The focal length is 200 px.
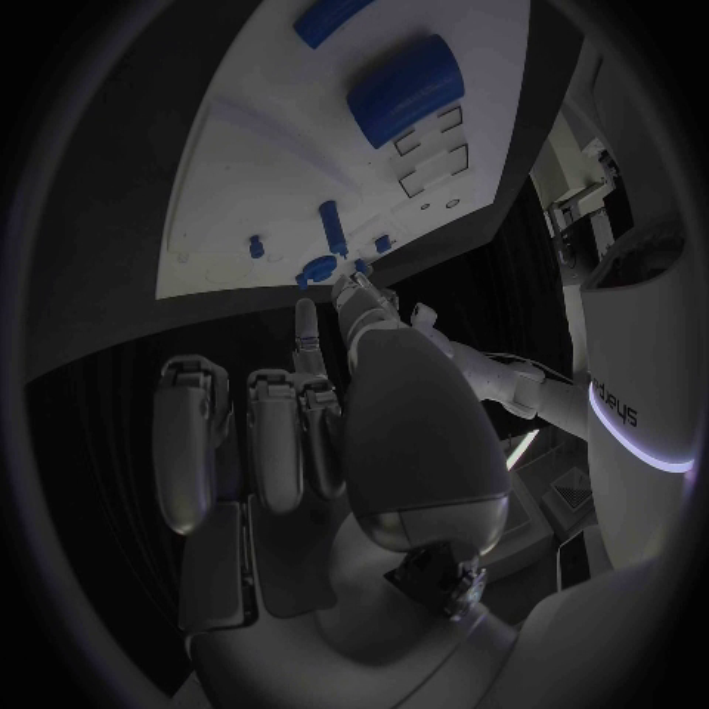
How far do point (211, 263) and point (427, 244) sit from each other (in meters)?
0.449

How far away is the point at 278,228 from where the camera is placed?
0.164 m

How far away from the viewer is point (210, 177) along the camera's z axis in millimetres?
79

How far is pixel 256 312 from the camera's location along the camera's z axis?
1.454 ft

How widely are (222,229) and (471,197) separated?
0.327 m

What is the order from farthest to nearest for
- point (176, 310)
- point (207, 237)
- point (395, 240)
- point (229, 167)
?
point (395, 240), point (176, 310), point (207, 237), point (229, 167)

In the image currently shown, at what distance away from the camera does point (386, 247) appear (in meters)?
0.299

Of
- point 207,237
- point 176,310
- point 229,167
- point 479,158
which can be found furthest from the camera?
point 176,310

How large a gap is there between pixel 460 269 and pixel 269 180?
1.149 metres

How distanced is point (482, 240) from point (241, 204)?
2.232 feet

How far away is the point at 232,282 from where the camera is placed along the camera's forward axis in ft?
0.820

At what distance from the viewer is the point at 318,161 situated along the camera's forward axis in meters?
0.116

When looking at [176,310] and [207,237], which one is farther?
[176,310]

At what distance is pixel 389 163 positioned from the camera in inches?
5.74

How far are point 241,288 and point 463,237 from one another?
1.745 ft

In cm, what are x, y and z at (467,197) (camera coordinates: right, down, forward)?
(17.4, -18.7, 22.9)

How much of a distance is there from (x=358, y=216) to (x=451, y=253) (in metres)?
0.512

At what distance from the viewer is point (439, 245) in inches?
18.78

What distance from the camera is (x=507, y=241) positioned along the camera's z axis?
932mm

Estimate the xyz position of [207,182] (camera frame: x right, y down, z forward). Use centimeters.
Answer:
(-8.5, -8.2, 8.1)

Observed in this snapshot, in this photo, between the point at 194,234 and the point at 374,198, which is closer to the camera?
the point at 194,234

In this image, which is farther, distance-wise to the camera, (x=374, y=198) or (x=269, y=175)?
(x=374, y=198)

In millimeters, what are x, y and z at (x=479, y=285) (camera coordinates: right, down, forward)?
(755, -319, 992)
